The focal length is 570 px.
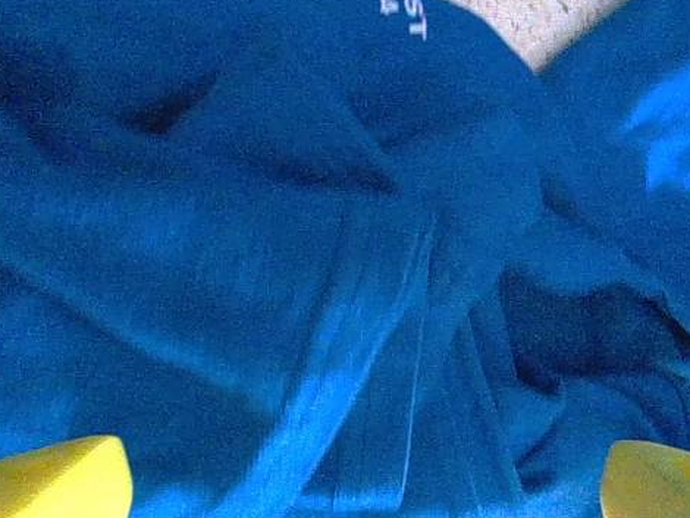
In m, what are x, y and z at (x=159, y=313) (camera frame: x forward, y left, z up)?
(0.111, 0.036, -0.010)

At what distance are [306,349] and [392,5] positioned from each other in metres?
0.113

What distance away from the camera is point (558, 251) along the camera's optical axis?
0.173 meters

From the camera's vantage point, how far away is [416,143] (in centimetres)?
15.0

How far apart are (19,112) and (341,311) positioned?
3.04 inches

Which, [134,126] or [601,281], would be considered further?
[601,281]

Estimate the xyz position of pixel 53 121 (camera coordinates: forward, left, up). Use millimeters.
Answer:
(114, 58, 28)

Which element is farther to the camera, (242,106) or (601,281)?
(601,281)

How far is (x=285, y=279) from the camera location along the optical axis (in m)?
0.117

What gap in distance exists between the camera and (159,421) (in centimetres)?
12.1

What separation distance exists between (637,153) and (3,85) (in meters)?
0.233

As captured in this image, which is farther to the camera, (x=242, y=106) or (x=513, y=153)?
(x=513, y=153)

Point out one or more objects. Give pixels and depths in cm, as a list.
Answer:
- cloth (326, 275): 11.9 cm

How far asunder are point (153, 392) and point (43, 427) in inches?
0.87

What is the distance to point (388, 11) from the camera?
0.173 meters

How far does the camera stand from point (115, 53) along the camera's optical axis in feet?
0.437

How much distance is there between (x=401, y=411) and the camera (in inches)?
5.65

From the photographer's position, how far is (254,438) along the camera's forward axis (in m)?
0.122
